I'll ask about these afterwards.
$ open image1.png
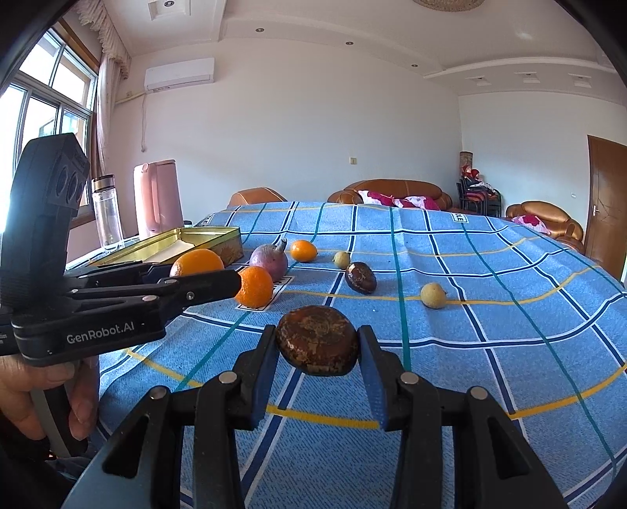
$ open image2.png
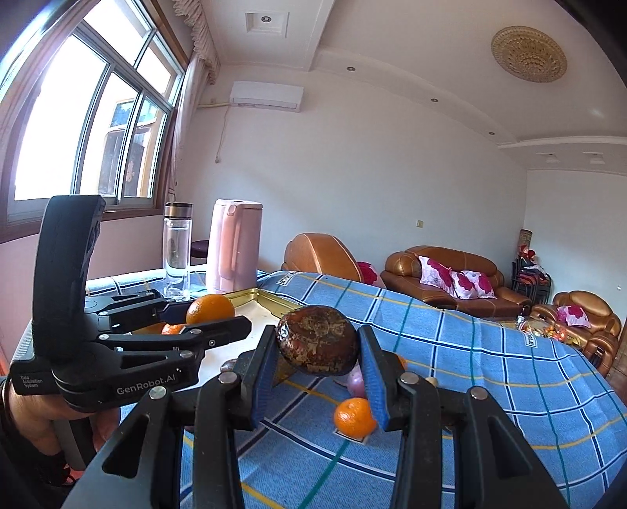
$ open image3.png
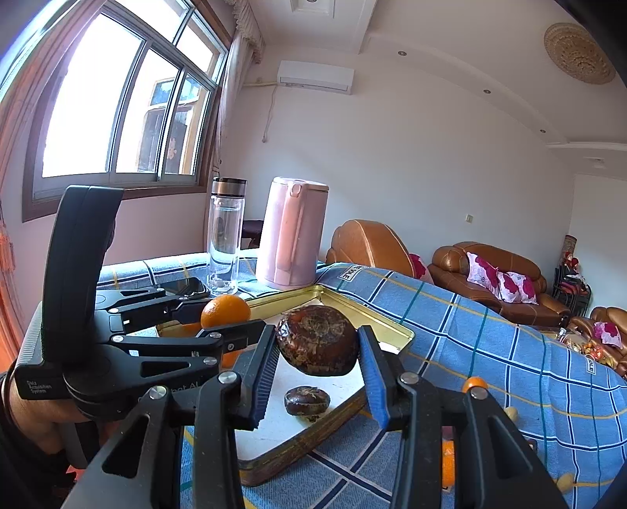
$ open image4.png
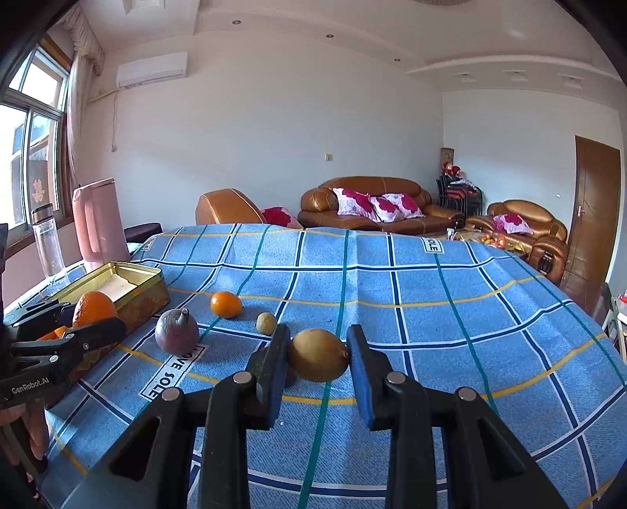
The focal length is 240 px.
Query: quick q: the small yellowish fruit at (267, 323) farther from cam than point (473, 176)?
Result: no
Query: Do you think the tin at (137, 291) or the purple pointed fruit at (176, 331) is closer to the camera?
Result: purple pointed fruit
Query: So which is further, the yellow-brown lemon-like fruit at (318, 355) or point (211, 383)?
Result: point (211, 383)
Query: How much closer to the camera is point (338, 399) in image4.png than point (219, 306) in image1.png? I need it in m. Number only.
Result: 0.07
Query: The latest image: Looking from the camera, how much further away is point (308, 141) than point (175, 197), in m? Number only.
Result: 0.45
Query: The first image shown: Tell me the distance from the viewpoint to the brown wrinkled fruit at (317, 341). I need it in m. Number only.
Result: 0.10
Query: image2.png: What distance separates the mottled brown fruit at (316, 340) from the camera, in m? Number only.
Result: 0.10
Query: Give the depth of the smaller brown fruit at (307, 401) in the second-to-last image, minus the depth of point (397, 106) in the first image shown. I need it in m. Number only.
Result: -2.62
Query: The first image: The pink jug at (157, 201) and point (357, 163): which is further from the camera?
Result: point (357, 163)
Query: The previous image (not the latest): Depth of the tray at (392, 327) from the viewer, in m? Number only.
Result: 0.33
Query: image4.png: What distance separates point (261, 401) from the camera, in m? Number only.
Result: 0.07
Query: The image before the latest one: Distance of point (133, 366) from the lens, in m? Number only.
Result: 0.08
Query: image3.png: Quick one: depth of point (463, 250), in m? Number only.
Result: 2.34
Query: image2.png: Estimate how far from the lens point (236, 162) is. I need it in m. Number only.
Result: 2.33
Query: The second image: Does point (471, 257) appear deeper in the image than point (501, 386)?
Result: yes
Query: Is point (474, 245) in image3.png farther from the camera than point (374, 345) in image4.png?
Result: yes
